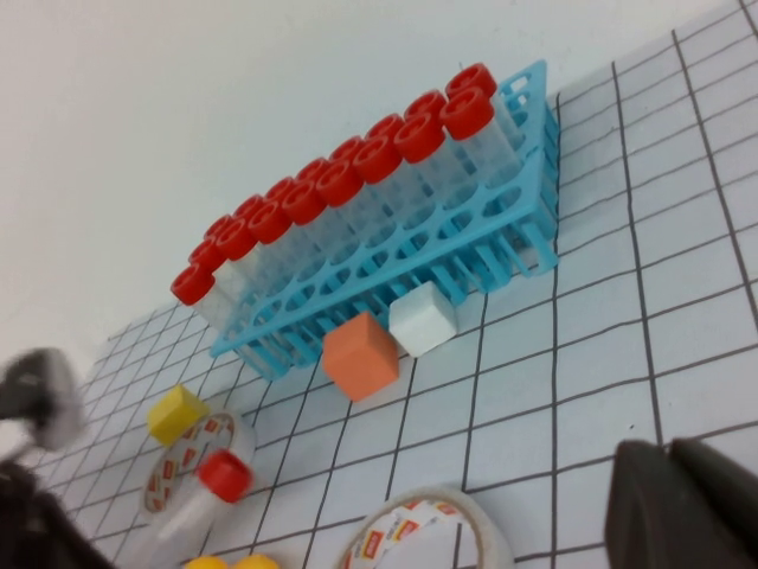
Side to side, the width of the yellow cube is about 0.040 m.
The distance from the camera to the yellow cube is 0.509 m.
